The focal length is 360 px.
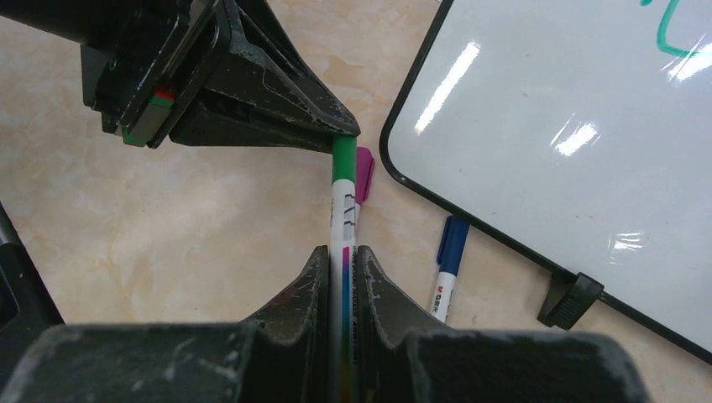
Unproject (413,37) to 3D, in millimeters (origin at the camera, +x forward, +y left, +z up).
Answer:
(307, -48, 141)

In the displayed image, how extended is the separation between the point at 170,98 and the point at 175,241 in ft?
0.423

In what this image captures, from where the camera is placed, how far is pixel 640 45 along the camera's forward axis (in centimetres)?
16.4

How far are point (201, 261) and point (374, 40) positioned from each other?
22.1cm

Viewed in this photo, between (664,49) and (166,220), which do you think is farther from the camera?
(166,220)

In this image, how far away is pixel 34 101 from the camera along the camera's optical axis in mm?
271

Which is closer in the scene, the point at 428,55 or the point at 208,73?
the point at 208,73

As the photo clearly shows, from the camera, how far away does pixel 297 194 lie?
0.791 feet

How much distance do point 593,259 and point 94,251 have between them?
289 mm

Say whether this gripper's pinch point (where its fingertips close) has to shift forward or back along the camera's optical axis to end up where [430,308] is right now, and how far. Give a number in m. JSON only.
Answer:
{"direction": "forward", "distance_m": 0.061}

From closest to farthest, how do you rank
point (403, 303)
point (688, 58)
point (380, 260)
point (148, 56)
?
1. point (403, 303)
2. point (148, 56)
3. point (688, 58)
4. point (380, 260)

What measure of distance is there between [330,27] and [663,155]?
10.00 inches

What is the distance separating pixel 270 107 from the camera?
14.1 centimetres

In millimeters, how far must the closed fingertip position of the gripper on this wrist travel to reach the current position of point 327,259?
29

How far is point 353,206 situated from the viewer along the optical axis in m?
0.150

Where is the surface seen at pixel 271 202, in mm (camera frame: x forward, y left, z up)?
(238, 56, 1)

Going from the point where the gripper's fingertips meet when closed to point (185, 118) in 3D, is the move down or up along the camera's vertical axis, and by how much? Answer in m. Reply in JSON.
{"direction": "up", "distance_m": 0.052}

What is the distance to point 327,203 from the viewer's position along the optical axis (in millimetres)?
239

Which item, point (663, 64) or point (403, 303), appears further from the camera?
point (663, 64)

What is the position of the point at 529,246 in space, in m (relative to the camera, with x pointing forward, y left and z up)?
(0.203, -0.097, -0.024)

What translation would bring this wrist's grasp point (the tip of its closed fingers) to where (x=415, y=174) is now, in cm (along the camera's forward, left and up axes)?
(7.1, -3.9, 3.9)

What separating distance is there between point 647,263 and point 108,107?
24.9 cm

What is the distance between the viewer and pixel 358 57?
0.295m

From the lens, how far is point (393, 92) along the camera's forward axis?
0.918 ft

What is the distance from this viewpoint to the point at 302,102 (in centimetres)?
14.5

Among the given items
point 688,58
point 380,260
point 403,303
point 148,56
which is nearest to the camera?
point 403,303

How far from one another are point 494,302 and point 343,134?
0.432 ft
